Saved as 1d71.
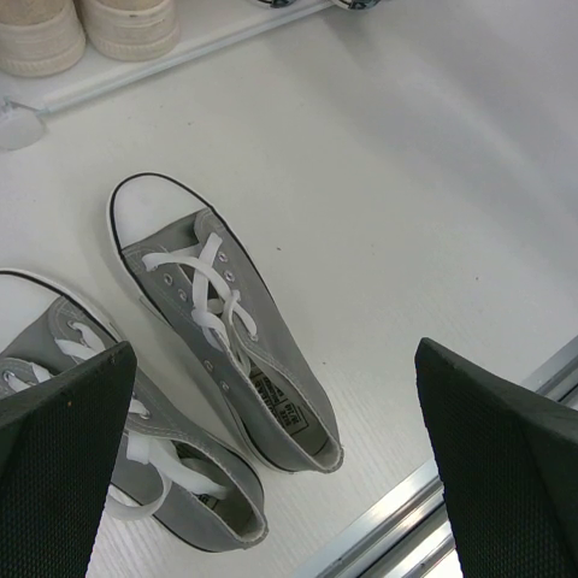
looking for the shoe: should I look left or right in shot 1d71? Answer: left
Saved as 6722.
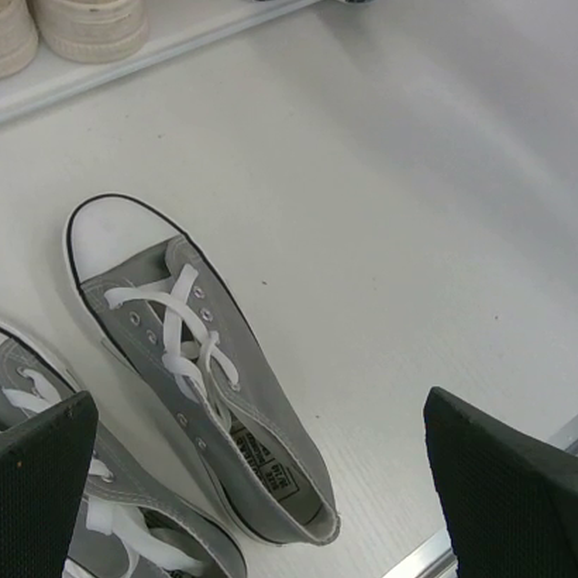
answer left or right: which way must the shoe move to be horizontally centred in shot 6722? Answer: right
